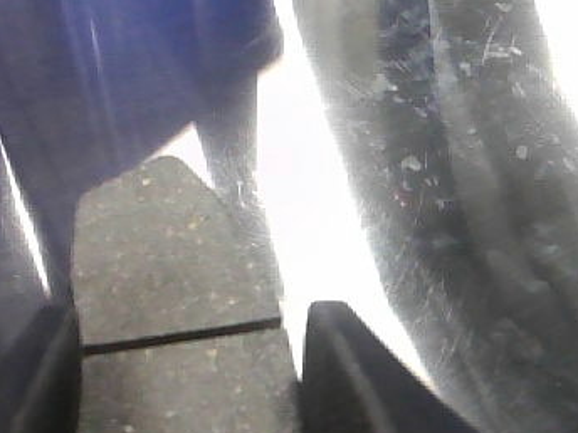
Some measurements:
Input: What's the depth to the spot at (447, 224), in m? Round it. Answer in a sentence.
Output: In this image, the depth of the spot at (447, 224) is roughly 0.41 m.
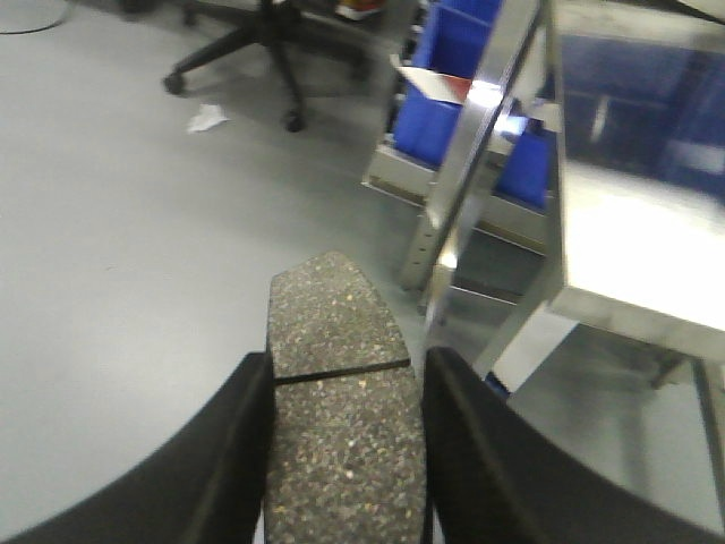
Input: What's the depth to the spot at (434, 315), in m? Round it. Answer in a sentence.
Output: In this image, the depth of the spot at (434, 315) is roughly 1.21 m.
